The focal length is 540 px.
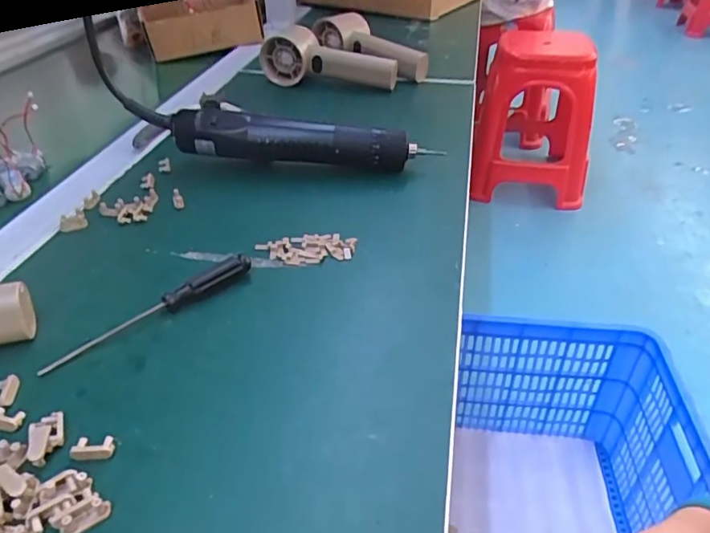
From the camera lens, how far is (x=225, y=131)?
1.472 ft

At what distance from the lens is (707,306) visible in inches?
53.48

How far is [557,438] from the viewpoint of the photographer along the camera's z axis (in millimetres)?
1057

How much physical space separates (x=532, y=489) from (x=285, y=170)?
817 mm

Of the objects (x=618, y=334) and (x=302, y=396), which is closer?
(x=302, y=396)

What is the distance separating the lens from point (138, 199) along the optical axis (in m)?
0.420

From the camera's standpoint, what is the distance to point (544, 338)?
3.020ft

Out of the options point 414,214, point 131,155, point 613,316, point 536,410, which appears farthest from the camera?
point 613,316

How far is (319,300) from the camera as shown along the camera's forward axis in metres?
0.343

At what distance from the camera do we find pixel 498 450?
3.434 ft

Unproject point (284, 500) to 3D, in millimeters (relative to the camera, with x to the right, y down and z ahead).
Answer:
(-31, 104, 240)

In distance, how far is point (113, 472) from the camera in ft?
0.809

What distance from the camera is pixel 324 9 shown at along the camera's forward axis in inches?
39.59

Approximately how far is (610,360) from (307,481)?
0.833 m

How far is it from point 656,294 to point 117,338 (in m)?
1.450

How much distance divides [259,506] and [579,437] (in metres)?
0.970

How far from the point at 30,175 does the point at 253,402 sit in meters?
0.341

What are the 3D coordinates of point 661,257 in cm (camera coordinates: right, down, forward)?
(86.2, -2.6, 151.5)

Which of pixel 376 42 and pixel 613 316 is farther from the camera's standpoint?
pixel 613 316

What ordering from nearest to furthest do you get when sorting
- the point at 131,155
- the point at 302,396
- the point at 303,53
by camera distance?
1. the point at 302,396
2. the point at 131,155
3. the point at 303,53

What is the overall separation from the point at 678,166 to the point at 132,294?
209.9 cm

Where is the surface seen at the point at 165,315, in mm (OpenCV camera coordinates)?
(-114, 30, 326)
